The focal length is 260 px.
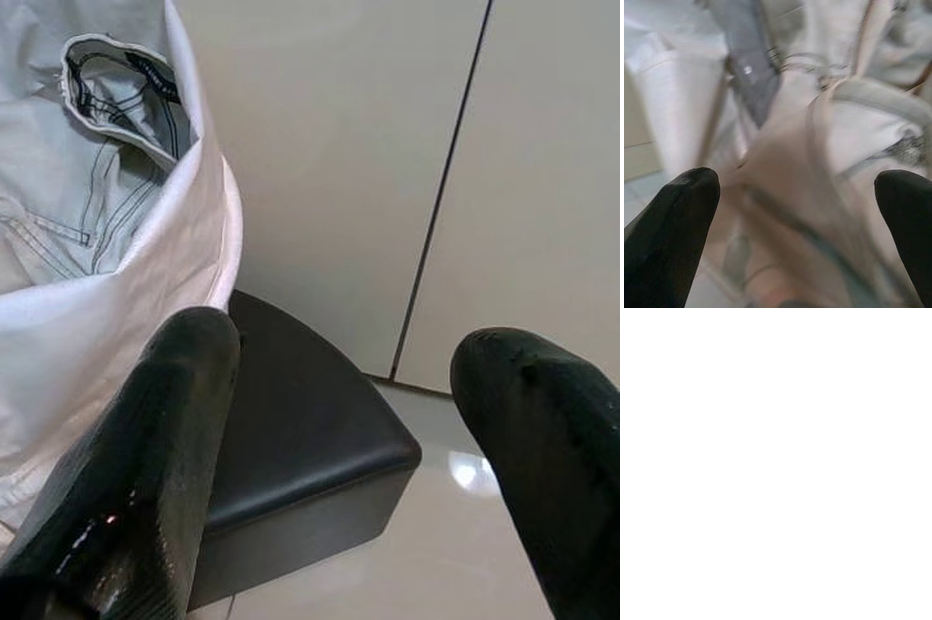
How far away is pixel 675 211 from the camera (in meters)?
0.07

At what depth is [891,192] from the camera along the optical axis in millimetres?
93

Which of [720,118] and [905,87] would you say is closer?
[905,87]

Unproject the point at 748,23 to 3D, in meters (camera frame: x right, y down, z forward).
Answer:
(-0.024, -0.104, 0.205)

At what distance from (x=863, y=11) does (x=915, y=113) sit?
0.210 ft

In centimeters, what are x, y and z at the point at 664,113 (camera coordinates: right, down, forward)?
(-7.1, -2.5, 16.2)

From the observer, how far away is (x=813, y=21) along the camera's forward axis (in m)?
0.14

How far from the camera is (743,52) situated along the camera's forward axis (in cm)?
21.4

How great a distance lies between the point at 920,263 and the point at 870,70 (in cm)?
10.9

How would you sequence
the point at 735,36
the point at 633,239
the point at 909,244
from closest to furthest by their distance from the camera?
the point at 633,239 < the point at 909,244 < the point at 735,36

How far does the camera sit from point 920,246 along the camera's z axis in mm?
74

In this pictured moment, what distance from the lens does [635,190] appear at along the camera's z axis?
0.34m

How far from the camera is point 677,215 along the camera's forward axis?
0.07m

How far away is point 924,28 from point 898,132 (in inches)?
2.23

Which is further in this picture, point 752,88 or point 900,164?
point 752,88

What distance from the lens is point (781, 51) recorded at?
18.1cm

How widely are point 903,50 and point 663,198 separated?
14.5 cm

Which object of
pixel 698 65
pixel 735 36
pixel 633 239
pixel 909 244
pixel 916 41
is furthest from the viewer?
pixel 735 36

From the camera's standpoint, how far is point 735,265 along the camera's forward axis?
0.15m

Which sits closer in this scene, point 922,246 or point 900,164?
point 922,246

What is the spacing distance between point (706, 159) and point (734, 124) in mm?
45

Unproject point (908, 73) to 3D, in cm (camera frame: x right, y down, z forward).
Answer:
(7.6, -4.7, 15.0)

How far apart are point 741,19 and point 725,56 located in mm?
33
